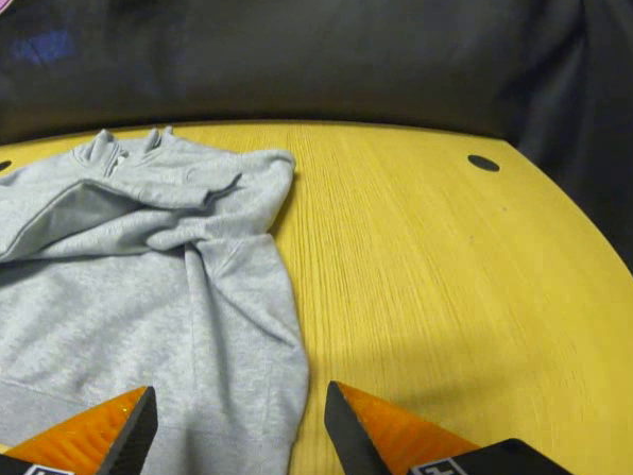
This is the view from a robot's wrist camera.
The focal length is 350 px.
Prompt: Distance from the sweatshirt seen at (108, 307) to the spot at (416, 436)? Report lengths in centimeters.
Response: Approximately 23.7 centimeters.

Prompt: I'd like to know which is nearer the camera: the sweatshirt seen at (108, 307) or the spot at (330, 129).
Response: The sweatshirt seen at (108, 307) sits closer.

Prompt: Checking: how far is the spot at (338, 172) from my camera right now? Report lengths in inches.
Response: Close to 17.4 inches.

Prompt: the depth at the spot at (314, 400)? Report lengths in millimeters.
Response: Its depth is about 194 millimeters.

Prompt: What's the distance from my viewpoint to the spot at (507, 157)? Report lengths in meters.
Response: That's 0.560 meters.

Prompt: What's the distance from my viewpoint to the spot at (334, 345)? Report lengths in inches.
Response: Somewhere near 9.0 inches.

